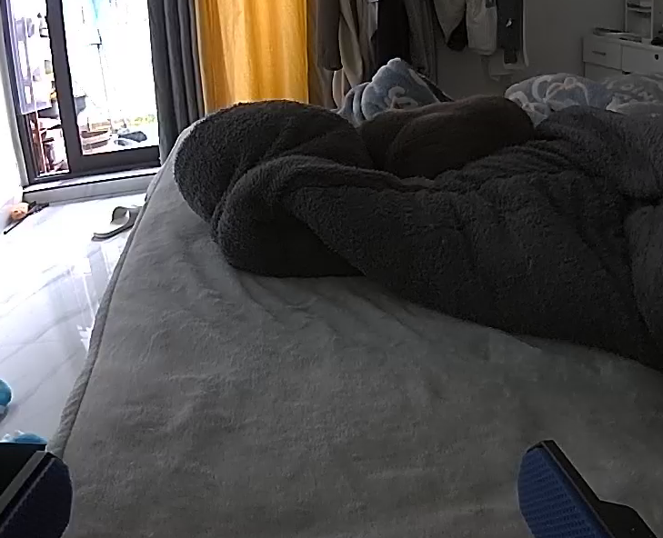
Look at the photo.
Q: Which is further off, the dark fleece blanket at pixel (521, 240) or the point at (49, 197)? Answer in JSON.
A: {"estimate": "point at (49, 197)"}
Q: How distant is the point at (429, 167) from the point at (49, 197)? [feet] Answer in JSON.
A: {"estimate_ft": 7.1}
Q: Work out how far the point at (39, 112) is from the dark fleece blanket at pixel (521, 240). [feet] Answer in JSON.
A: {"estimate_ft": 8.3}
